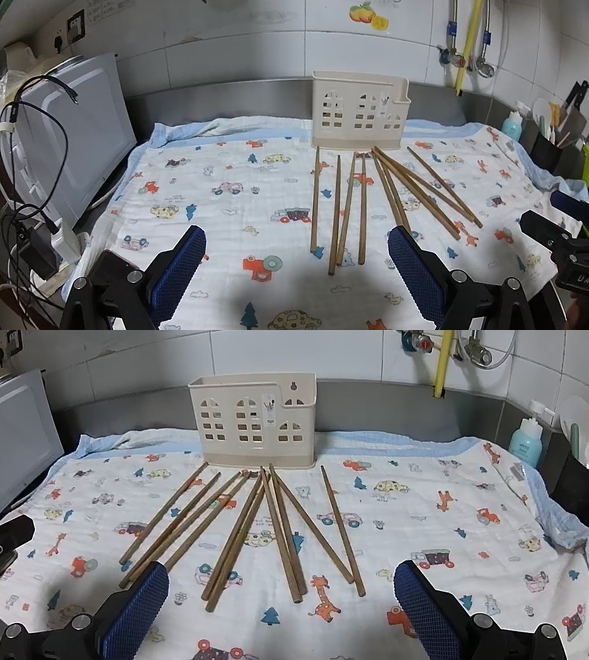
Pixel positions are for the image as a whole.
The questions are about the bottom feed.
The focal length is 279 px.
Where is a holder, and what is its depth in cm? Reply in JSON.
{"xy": [255, 420], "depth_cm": 40.9}
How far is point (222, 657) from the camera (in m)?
0.199
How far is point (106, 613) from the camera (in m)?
0.068
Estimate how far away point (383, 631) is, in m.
0.210
